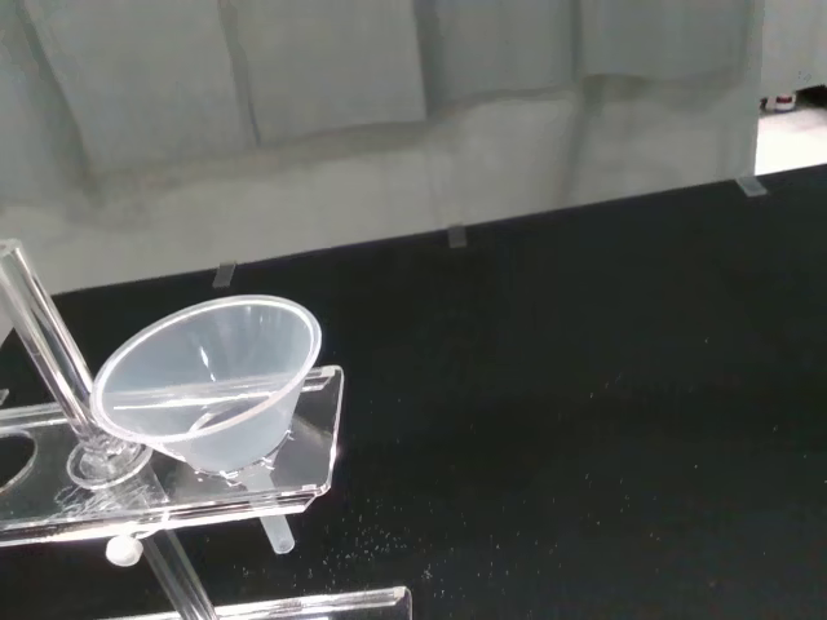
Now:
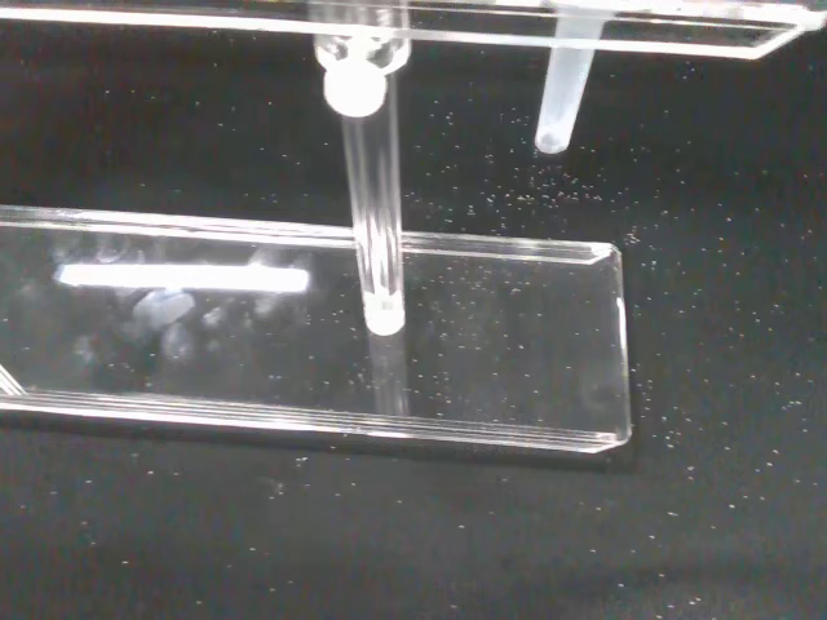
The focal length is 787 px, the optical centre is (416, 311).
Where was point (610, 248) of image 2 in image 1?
[404, 590]
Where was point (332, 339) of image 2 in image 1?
out of view
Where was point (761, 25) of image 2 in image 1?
[303, 492]
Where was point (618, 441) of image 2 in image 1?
out of view
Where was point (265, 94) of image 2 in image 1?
hidden
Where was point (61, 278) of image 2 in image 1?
out of view
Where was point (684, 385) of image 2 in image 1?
out of view
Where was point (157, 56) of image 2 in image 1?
hidden
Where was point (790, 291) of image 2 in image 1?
[540, 597]
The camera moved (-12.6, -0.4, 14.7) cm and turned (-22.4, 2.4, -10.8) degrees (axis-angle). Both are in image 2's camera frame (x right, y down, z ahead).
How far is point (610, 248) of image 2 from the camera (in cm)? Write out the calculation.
Match in image 1: (404, 590)
Lens distortion: small
Without the rotation = (404, 590) rotated by (22.4, -2.4, 10.8) degrees = (351, 264)
Parallax in x = 351 - 610 = -259 px
Pixels from centre = 351 - 416 = -65 px
Depth = (focal length × move right - pixels from centre × move ahead) / parallax = (787 × (-12.6) - (-65) × 14.7) / (-259) = (-9916.2 - (-955.5)) / (-259) = -8960.7 / (-259) = 34.6 cm
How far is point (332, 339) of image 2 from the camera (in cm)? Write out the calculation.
Match in image 1: out of view, so can't triangulate
Depth by eye ≈ 32.9 cm
